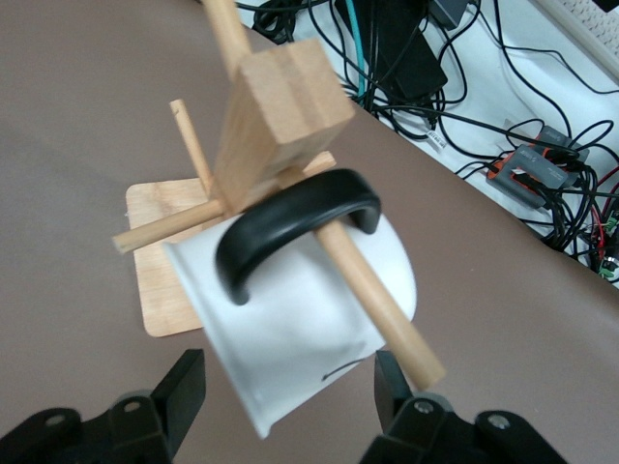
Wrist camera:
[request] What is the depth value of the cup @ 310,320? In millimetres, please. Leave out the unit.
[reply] 138
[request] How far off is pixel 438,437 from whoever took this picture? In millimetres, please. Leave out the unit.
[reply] 100
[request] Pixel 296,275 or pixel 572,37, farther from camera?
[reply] pixel 572,37
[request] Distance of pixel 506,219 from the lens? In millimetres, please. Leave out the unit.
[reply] 558
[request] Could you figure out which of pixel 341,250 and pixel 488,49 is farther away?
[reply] pixel 488,49
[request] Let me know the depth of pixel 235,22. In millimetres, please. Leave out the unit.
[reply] 133
